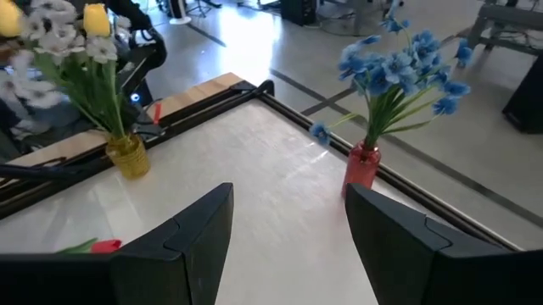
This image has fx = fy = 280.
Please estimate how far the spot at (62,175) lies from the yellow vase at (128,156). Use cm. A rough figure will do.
15
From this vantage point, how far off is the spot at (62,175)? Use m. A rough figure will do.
0.56
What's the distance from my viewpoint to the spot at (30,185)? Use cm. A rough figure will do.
57
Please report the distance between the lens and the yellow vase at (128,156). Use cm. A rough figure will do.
56
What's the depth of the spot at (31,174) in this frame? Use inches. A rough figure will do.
21
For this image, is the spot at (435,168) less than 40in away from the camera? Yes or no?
No
